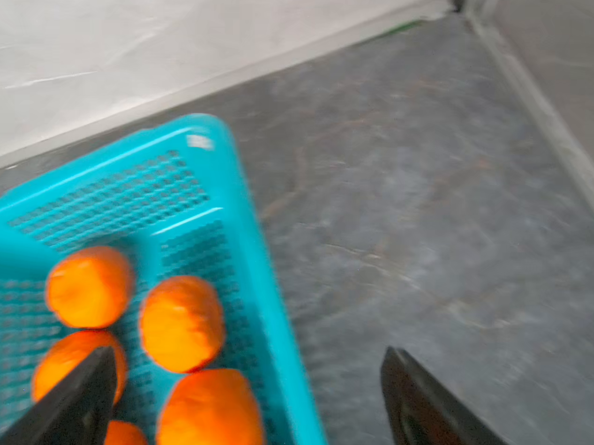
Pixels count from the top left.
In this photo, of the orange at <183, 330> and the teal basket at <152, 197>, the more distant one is the teal basket.
